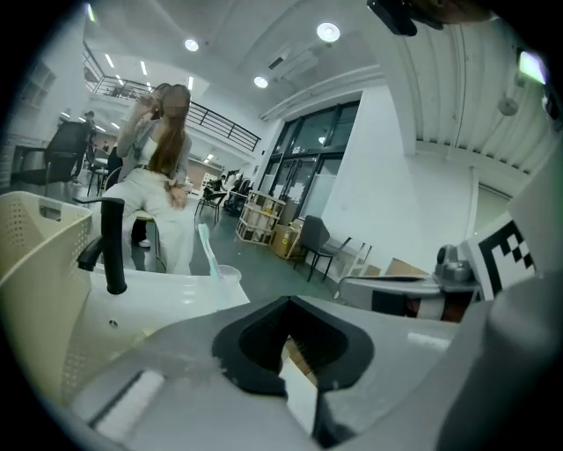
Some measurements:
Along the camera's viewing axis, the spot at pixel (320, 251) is 1.6 metres out.
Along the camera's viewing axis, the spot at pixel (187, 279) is 0.3 metres out.
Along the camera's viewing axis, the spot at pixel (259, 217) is 2.2 metres out.
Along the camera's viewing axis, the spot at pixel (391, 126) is 1.7 metres out.
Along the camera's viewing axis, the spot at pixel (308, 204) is 3.2 metres out.
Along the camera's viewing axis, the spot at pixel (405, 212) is 1.5 metres out.
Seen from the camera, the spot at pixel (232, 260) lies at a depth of 1.5 metres.
